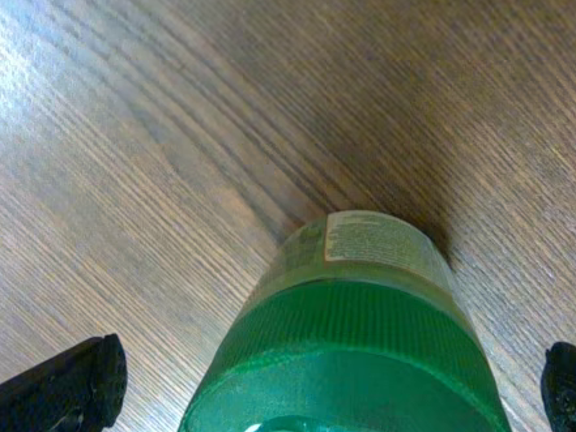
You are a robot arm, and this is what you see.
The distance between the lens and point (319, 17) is 132 mm.
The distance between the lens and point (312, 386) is 73 mm.
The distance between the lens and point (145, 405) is 190 mm.
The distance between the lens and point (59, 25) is 150 mm.
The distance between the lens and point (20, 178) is 170 mm.
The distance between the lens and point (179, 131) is 152 mm.
